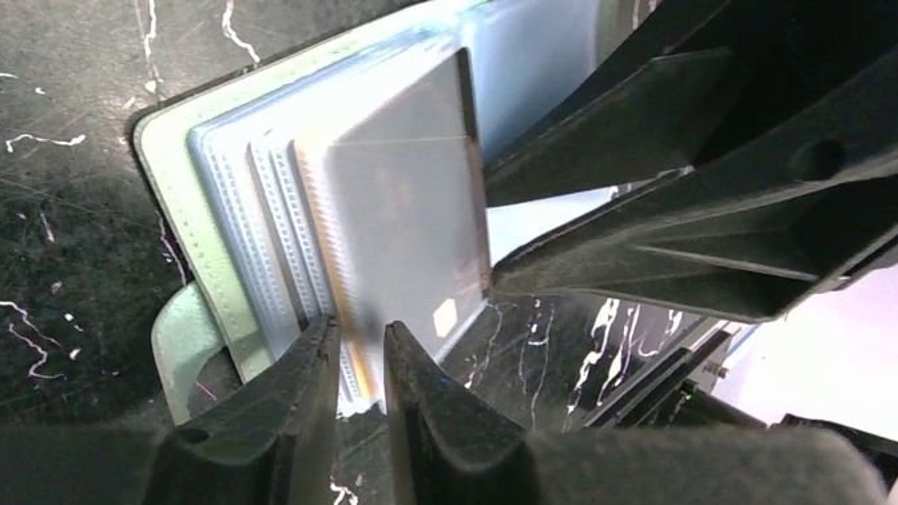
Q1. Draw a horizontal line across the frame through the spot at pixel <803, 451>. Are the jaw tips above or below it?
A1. above

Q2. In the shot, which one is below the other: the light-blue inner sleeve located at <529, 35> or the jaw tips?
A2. the jaw tips

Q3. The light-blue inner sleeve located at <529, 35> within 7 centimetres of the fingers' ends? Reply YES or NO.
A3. NO

